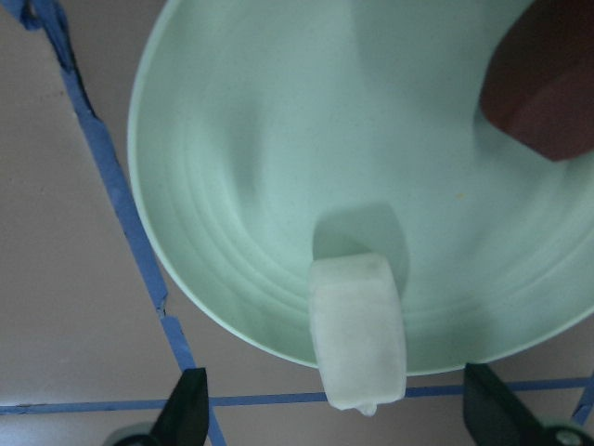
Prompt: From end to end, how long is the white smooth oblong bun at (356, 330)?
(A) 13.4 cm
(B) 6.6 cm
Response: B

Prompt: The white smooth oblong bun at (356, 330): how wide?
(A) 1.7 cm
(B) 5.3 cm
(C) 2.5 cm
(D) 3.6 cm
Response: D

Prompt: How far apart, point to point, are the pale green round plate at (260, 138) and the dark red-brown rounded bun at (542, 83)?
(A) 2.6 cm
(B) 4.8 cm
(C) 16.2 cm
(D) 8.8 cm
Response: D

Prompt: Find the distance between the dark red-brown rounded bun at (542, 83) and the camera.
(A) 17.1 cm
(B) 11.4 cm
(C) 38.4 cm
(D) 25.6 cm
Response: B

